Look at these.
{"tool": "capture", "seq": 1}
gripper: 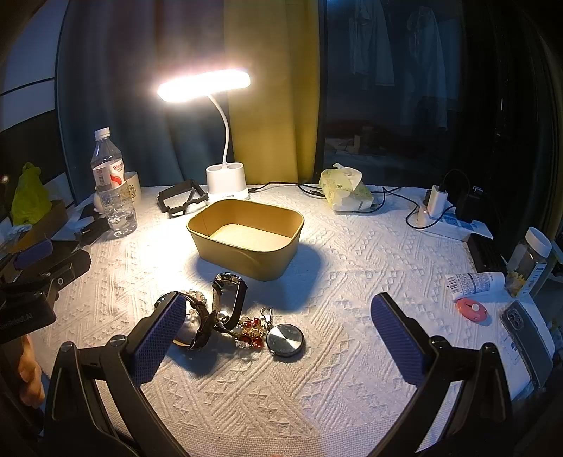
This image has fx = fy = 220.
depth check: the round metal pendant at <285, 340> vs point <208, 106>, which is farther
That would be point <208, 106>.

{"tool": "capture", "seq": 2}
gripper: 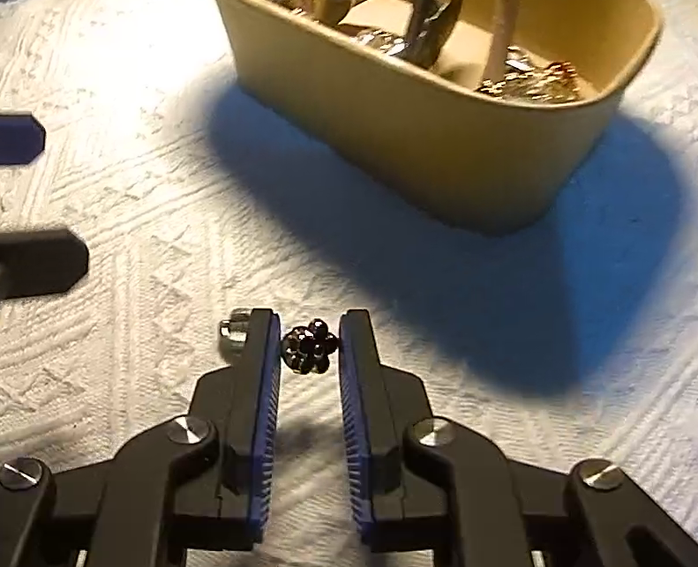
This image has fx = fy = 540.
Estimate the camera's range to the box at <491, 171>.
Roughly 0.142 metres from the viewpoint.

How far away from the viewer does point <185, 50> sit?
Its depth is about 0.229 metres.

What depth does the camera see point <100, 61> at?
Its depth is about 0.229 metres.

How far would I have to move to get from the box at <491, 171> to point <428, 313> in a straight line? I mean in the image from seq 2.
They're about 0.043 metres apart.

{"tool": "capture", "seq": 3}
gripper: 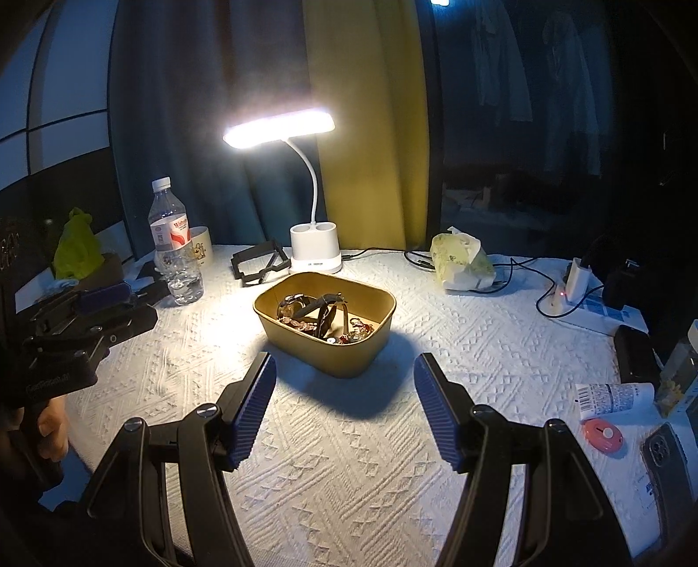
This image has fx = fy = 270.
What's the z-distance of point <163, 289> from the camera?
About 0.437 metres.

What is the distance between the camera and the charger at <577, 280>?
That's 0.288 metres.

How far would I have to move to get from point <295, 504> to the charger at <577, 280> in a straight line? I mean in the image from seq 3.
Approximately 0.434 metres.

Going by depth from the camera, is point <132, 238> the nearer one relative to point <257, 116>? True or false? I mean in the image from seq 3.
False

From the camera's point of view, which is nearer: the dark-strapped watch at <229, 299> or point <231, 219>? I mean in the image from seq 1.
The dark-strapped watch at <229, 299> is nearer the lens.

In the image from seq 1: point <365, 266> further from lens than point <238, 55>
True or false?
False

